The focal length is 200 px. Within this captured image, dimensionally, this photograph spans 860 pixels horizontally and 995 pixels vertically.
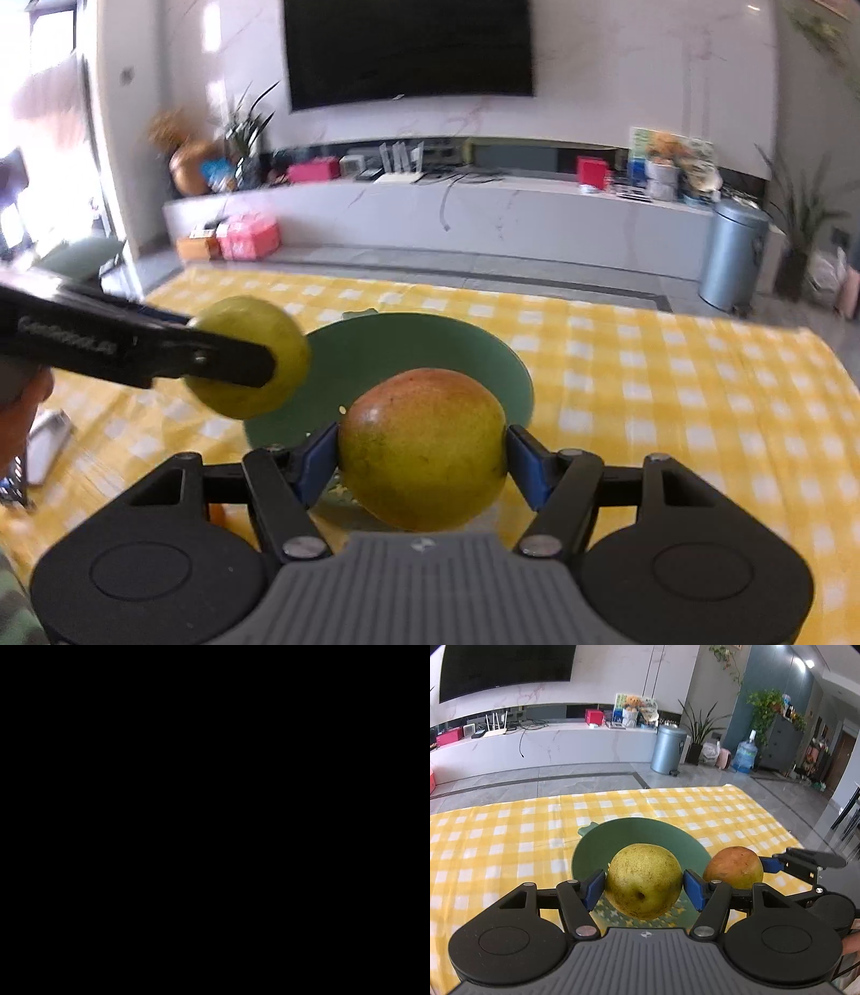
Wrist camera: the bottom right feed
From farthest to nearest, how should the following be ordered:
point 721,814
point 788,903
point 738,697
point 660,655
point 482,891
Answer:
point 738,697 → point 660,655 → point 721,814 → point 482,891 → point 788,903

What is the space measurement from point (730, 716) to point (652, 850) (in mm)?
2600

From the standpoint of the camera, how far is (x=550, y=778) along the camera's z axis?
4.276 feet

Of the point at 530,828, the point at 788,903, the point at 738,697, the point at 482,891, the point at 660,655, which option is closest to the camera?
the point at 788,903

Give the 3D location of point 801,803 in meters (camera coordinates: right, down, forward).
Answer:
(2.183, -0.294, 2.175)

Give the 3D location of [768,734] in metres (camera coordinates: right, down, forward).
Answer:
(1.691, -1.245, 2.186)

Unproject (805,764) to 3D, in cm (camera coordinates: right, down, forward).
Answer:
(392.6, -148.9, 361.2)

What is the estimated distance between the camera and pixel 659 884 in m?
0.126

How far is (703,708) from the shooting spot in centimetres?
190.7

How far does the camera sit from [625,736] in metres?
1.559

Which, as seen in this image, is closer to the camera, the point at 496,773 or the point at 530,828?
the point at 530,828

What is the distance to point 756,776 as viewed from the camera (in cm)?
240.8

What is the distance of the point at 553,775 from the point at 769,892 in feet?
4.951

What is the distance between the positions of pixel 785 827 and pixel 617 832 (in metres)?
1.800

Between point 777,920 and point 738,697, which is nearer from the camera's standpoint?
point 777,920

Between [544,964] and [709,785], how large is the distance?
72.82 inches

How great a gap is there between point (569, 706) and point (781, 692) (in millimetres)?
2963

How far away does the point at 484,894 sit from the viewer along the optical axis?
225 mm

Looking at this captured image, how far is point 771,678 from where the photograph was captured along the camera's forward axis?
6.032 feet

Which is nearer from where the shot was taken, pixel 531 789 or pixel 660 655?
pixel 531 789

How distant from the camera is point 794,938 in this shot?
45mm

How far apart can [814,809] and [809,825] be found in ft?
2.895

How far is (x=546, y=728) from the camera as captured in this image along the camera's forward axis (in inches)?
51.28
